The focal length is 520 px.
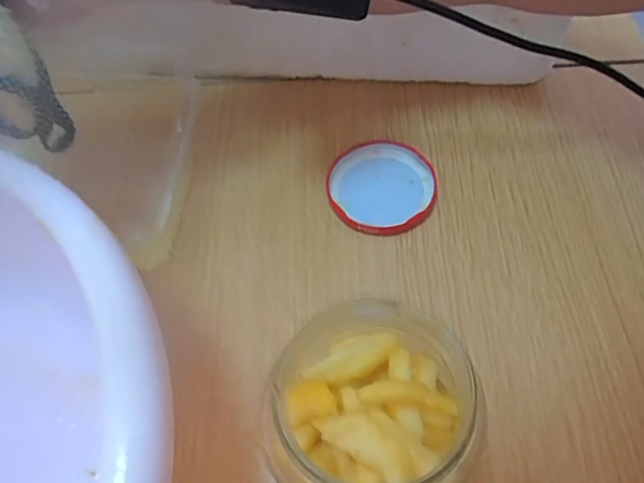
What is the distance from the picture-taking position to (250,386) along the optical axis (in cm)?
28.8

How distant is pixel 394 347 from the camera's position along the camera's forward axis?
0.688ft

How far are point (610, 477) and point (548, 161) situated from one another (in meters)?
0.21

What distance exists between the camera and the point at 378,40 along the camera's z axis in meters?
0.38

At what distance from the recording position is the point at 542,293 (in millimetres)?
304

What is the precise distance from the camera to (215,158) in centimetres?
37.5

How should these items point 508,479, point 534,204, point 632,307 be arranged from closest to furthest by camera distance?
point 508,479 < point 632,307 < point 534,204

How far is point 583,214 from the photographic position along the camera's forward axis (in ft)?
1.09

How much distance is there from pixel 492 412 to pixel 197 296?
185mm

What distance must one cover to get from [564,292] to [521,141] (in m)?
0.12

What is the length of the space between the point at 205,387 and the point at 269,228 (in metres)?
0.11

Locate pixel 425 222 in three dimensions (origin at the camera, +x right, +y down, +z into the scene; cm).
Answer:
(6.8, -1.1, 33.6)

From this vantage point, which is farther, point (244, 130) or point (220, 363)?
point (244, 130)

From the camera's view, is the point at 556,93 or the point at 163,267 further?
the point at 556,93

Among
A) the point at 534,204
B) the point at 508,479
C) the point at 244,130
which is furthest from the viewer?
the point at 244,130

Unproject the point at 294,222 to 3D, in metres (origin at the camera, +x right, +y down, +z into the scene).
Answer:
(-0.018, -0.011, 0.343)

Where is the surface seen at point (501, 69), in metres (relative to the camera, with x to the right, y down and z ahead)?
(0.134, -0.127, 0.392)

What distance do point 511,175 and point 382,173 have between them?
0.290 feet

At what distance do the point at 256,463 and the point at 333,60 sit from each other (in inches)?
11.21

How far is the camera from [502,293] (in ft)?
0.99

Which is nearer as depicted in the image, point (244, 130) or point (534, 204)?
point (534, 204)

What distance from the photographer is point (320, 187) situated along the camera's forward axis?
358mm

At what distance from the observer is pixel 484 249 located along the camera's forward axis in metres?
0.32
